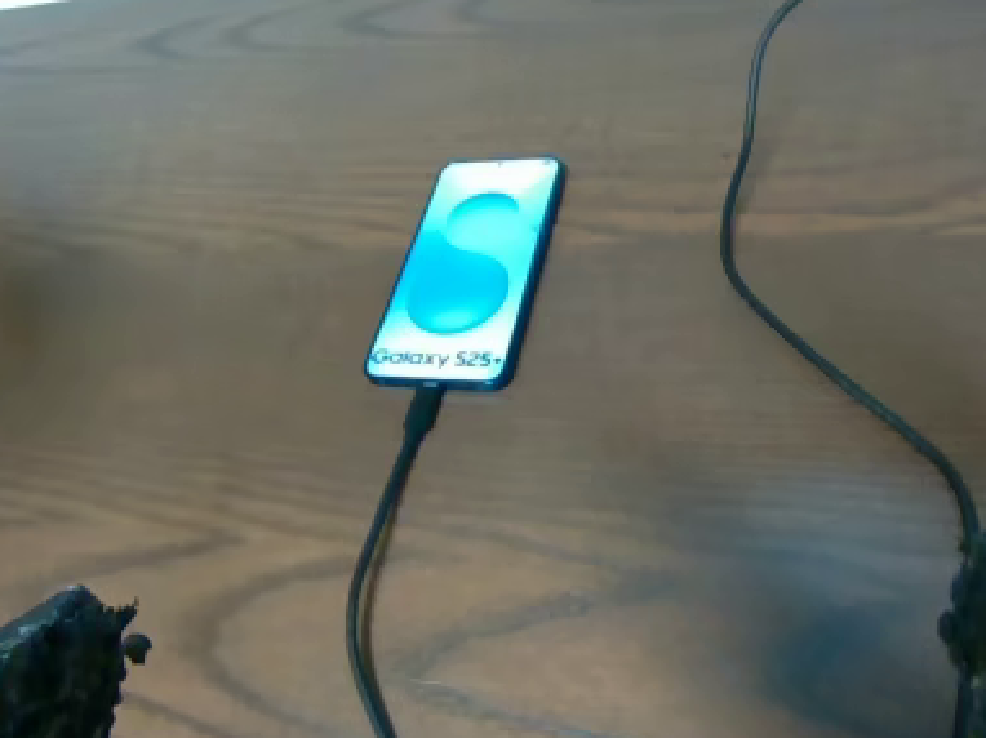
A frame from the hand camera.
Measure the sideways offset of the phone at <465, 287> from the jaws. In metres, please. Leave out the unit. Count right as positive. -0.020
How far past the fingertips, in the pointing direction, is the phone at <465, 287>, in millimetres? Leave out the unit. 329
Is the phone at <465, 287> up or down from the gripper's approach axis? down
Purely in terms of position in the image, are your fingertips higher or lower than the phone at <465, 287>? lower
